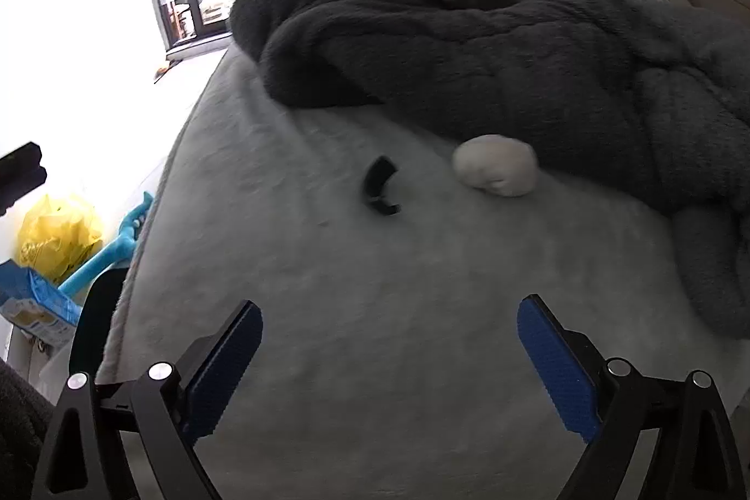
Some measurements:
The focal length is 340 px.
Looking at this photo directly, which side of the picture is the pale wad at pixel (495, 166) on, left or right? Answer: right
If paper is unrolled rightward across the image from beyond both, which of the pale wad at pixel (495, 166) or the black curved scrap at pixel (379, 193) vanishes under it second? Answer: the pale wad
